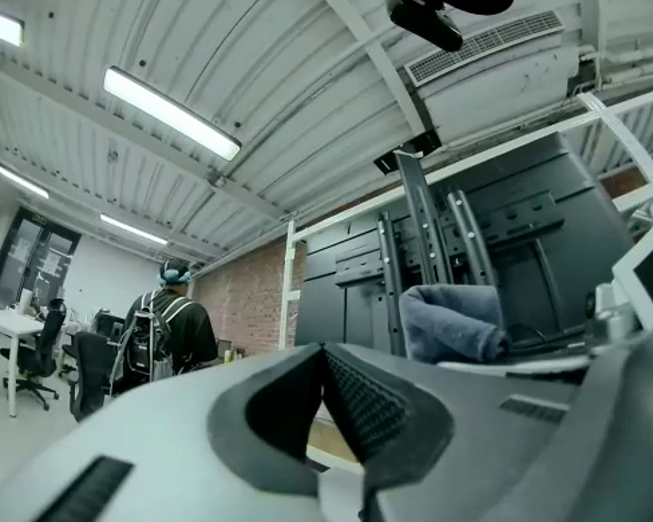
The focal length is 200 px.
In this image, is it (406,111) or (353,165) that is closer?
(406,111)

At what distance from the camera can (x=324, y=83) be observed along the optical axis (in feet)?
4.06

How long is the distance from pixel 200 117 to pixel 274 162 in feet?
3.19

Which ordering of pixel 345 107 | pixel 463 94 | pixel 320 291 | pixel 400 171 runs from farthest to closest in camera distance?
pixel 345 107, pixel 463 94, pixel 320 291, pixel 400 171

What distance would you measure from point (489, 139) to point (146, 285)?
19.764ft

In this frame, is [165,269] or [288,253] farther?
[288,253]

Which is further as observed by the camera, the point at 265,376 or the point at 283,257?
the point at 283,257

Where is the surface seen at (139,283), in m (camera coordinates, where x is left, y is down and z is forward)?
(4.082, 0.568, 3.466)

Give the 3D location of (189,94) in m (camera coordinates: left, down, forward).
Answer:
(1.156, -1.394, 1.166)

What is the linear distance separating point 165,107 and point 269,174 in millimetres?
1321

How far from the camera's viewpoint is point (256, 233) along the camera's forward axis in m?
3.12

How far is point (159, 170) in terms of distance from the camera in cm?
192.7

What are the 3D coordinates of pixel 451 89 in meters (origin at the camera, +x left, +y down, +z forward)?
(-0.854, -1.123, 0.957)

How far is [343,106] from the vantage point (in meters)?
1.42

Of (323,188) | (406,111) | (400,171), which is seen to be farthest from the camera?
(323,188)

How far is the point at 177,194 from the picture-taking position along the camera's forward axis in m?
2.38

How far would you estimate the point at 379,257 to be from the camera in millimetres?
601

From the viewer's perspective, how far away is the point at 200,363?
0.87 m

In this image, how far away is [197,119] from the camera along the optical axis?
3.541 feet

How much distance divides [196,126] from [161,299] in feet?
3.98

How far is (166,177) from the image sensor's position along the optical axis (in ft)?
6.74

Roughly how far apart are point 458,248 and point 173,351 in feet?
3.87

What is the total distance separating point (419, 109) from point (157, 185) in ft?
10.54
